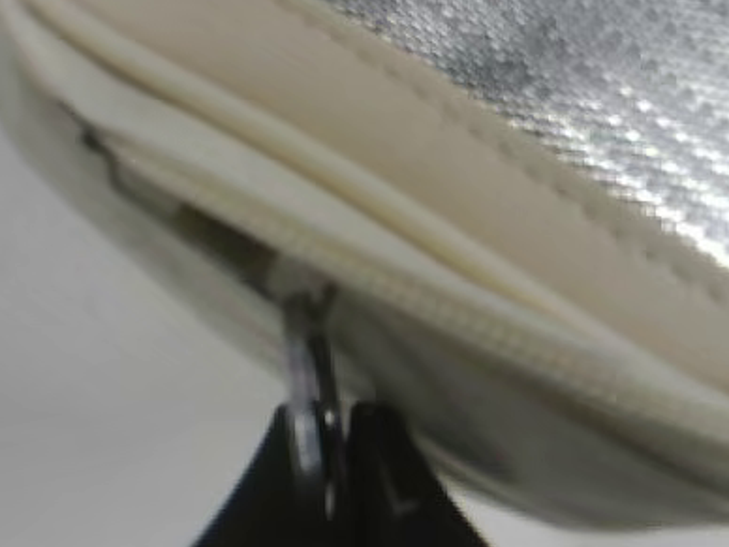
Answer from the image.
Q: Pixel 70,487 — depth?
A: 21.9 cm
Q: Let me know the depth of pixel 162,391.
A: 22.4 cm
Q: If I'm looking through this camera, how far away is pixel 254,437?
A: 22.4 cm
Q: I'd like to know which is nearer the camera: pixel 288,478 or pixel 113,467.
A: pixel 288,478
